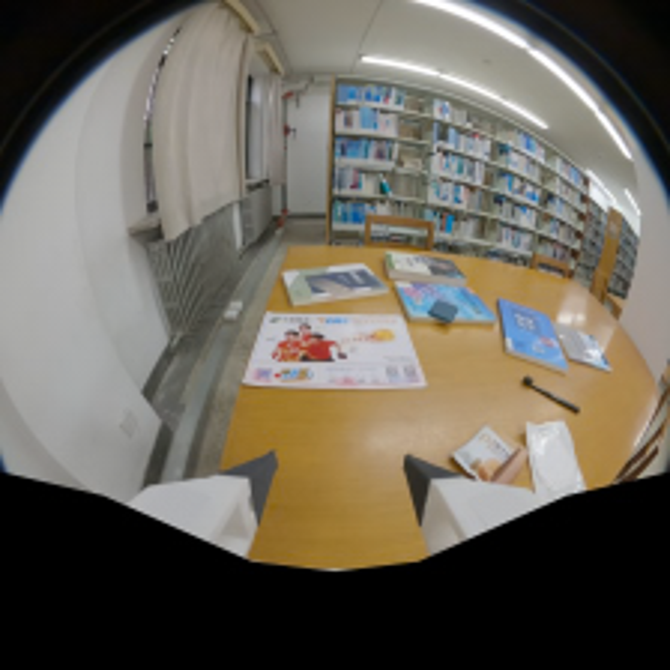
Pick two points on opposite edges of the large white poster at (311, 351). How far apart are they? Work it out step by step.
Physical size ≈ 31.6 cm
Opposite edges: (255, 351), (414, 351)
Size in pixels = 414 - 255 = 159 px
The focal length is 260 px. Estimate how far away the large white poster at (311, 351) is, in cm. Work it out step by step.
Depth = focal length · physical size / size in pixels = 260 · 31.6 / 159 = 51.7 cm
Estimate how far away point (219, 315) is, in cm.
195.8
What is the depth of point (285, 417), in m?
0.38
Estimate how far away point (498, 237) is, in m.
2.51
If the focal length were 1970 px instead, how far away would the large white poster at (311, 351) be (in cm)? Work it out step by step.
Depth = focal length · physical size / size in pixels = 1970 · 31.6 / 159 = 391.5 cm
